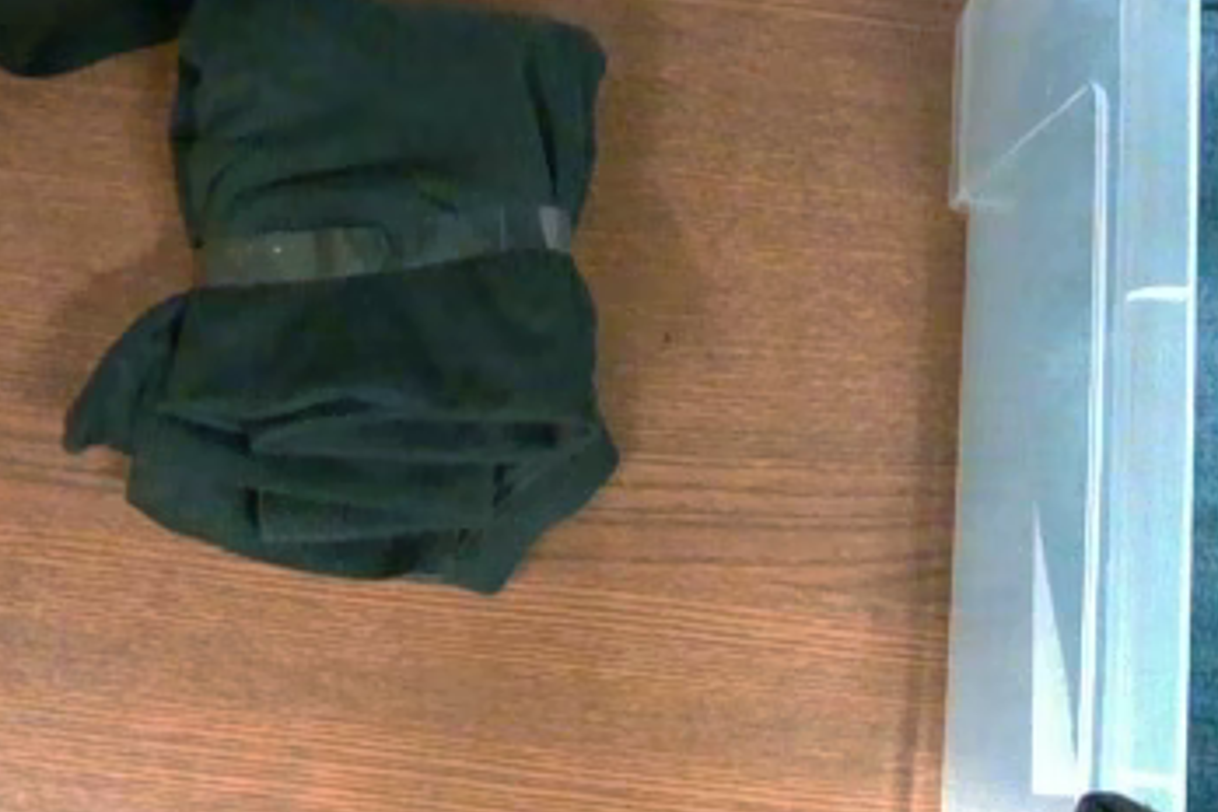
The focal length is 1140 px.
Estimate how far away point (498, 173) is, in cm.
29.3
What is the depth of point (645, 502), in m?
0.32
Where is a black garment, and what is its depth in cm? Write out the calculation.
Location: (348, 407)
Opposite edges: (326, 573), (393, 3)
Span in the image = √((393 - 326)² + (573 - 3)²) = 574 px
True span ≈ 15.3 cm
Distance from the camera = focal length × true span / span in the image = 1140 × 15.3 / 574 = 30.4 cm
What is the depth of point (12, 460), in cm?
32.5
